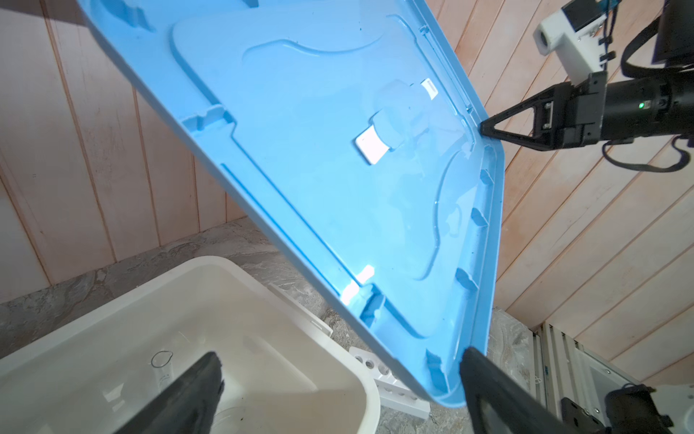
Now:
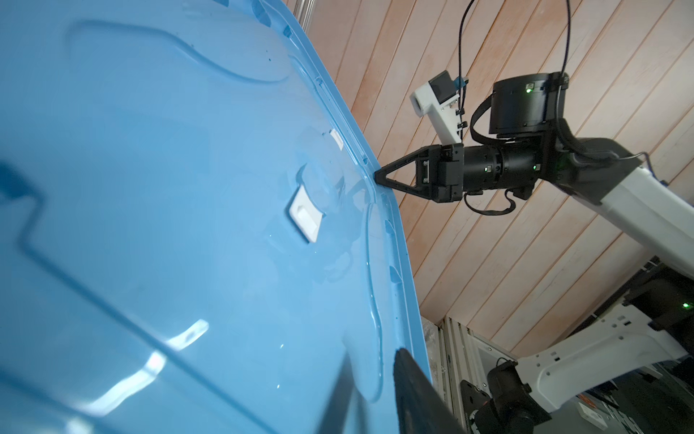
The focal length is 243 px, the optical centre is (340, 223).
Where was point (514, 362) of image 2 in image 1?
[650, 388]
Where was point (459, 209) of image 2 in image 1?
[578, 193]
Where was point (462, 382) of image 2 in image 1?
[564, 400]
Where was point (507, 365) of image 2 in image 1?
[638, 389]
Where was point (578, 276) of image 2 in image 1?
out of view
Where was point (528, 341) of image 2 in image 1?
[674, 375]
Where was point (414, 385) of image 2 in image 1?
on the gripper
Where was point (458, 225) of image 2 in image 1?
[574, 214]
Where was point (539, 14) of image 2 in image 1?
out of view
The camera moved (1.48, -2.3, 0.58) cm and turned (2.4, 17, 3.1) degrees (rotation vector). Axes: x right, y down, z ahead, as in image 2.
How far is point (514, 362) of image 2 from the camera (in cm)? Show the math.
Match in image 1: (650, 388)
Lens distortion: small, but non-square pixels can throw off triangulation
Depth by eye ≈ 45.7 cm
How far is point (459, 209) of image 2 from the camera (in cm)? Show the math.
Match in image 1: (578, 193)
Lens distortion: small
Corrected for the turn = (578, 193) rotated by (-2.4, -17, -3.1) degrees = (464, 200)
Parallax in y = 200 - 209 = -9 px, too small to triangulate
Depth by eye ≈ 68.4 cm
